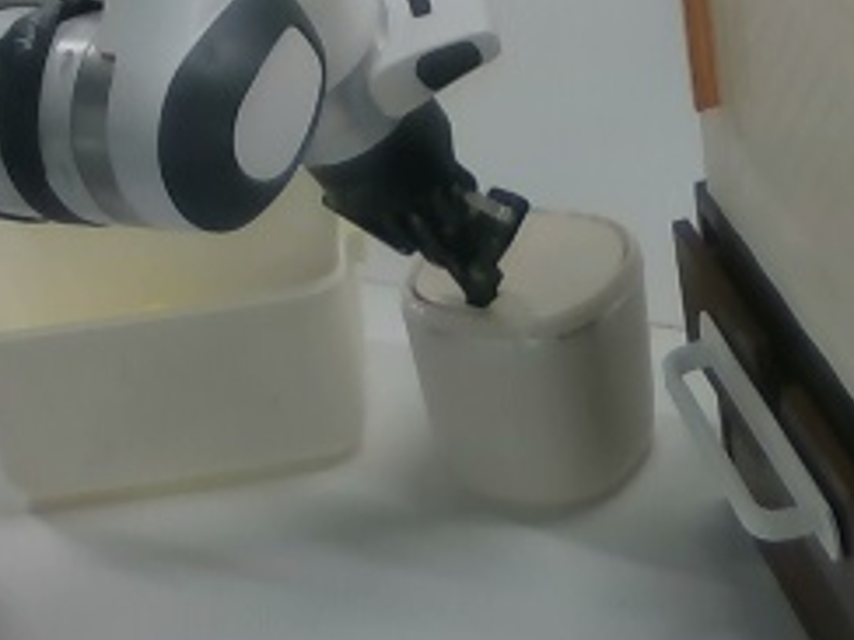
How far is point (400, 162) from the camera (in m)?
1.052
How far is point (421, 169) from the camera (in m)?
1.064
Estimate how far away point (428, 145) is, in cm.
106.1
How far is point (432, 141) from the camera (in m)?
1.064
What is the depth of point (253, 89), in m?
0.902
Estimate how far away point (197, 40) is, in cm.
89.6
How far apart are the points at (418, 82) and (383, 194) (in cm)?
7.1
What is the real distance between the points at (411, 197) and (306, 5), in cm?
14.6
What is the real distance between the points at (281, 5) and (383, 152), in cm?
13.3
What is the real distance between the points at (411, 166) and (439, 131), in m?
0.025
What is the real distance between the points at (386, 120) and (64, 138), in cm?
17.2
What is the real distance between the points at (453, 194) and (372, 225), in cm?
8.2
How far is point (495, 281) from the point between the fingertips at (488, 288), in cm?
1.6
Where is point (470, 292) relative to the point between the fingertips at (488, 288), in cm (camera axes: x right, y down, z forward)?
-0.9, 0.3, -1.4
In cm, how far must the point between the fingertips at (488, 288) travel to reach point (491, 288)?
2.1
